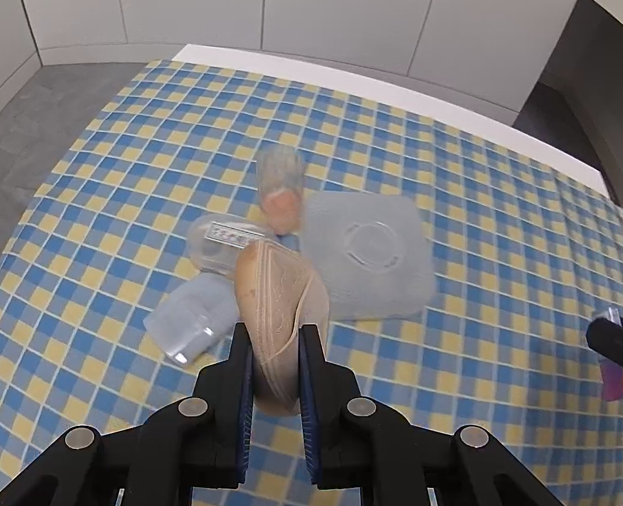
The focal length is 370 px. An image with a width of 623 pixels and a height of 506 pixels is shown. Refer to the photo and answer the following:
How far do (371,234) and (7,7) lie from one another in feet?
4.65

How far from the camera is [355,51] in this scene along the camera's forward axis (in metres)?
1.01

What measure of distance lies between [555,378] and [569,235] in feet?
0.48

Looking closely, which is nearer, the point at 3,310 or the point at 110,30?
the point at 3,310

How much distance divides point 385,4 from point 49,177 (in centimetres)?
98.8

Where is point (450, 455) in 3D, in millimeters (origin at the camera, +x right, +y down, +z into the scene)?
(31, 43, 68)

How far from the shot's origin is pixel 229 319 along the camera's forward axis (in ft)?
0.67

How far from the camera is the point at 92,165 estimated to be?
0.25 metres

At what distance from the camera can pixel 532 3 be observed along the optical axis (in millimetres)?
747

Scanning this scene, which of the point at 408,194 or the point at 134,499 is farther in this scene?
the point at 408,194

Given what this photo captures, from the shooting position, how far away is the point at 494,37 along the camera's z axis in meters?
0.88

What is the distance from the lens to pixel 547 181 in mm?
330

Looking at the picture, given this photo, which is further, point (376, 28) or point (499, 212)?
point (376, 28)

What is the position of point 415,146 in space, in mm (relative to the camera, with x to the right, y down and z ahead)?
(95, -96, 317)

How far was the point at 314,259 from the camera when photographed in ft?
0.69

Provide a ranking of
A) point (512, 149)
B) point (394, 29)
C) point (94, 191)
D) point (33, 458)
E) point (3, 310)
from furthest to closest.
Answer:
point (394, 29) → point (512, 149) → point (94, 191) → point (3, 310) → point (33, 458)

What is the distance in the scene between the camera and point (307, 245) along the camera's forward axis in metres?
0.21

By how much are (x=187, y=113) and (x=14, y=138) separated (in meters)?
0.98

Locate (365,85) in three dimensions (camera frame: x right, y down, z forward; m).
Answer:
(0.059, -0.173, 0.357)

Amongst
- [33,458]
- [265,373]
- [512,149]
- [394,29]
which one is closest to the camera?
[265,373]

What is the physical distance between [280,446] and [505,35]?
1.19m

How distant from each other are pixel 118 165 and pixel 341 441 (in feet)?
0.87

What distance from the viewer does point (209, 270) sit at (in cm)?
21.9
